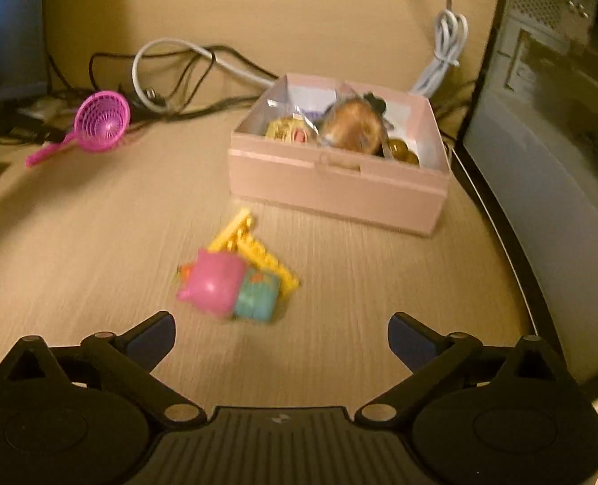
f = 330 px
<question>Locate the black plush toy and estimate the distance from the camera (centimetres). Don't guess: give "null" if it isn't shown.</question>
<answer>null</answer>
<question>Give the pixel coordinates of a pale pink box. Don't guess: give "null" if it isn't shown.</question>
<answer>339,189</answer>
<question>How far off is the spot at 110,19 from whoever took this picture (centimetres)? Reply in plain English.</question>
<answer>Looking through the camera, the spot at 110,19 is about 36.7 cm away.</answer>
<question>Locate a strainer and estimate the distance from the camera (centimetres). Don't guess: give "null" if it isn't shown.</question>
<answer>104,122, 36.5 cm</answer>
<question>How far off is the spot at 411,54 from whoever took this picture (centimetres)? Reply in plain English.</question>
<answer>The estimated depth of the spot at 411,54 from the camera is 38.8 cm.</answer>
